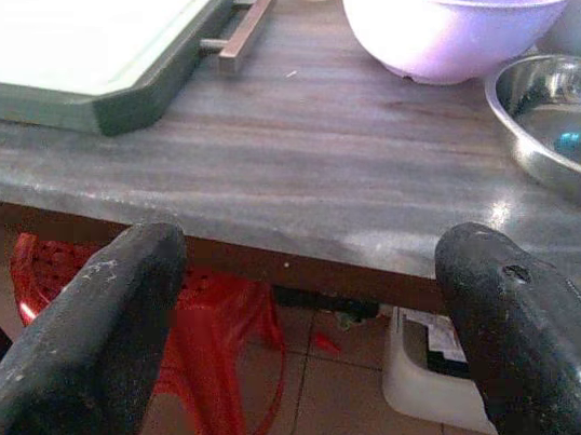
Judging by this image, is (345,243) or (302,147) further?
(302,147)

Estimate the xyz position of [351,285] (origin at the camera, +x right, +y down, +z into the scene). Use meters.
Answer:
(0.029, 0.033, 0.210)

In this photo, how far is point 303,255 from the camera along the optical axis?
0.20 meters

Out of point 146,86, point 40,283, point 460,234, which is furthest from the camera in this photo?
point 40,283

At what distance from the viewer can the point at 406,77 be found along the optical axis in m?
0.29

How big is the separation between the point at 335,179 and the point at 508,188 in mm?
86

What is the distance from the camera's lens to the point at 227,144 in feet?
0.76

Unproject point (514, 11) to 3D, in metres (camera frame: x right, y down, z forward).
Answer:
(0.113, -0.104, 0.221)

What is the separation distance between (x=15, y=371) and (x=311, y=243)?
145mm

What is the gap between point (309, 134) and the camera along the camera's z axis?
242 millimetres

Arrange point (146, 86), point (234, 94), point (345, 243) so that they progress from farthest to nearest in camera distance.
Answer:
point (234, 94)
point (146, 86)
point (345, 243)

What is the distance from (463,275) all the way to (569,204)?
0.518 ft

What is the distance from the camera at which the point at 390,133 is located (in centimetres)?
24.7

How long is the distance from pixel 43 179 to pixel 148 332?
0.538 ft

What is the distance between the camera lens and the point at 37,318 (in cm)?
6.3

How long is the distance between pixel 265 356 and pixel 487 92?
0.72m

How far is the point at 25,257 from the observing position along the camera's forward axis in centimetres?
49.4

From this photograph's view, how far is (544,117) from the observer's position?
0.835 feet

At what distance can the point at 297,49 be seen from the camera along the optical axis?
320mm

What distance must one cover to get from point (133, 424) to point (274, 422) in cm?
81.0

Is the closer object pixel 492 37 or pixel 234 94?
pixel 492 37

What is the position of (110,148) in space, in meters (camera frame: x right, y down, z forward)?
(-0.092, -0.035, 0.224)

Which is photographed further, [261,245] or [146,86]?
[146,86]
